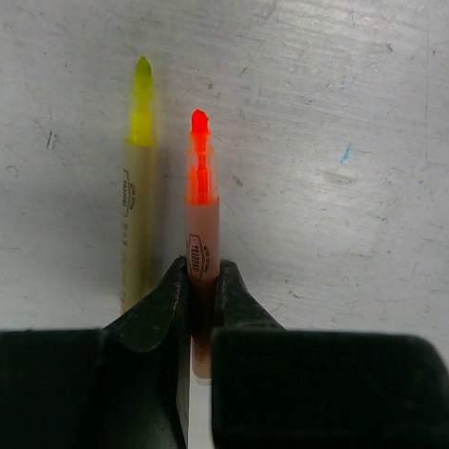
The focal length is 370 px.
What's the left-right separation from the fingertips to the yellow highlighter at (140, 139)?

Approximately 2.2 cm to the left.

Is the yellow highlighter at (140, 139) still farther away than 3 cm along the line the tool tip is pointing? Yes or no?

no

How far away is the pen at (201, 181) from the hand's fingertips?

5.1 cm away.

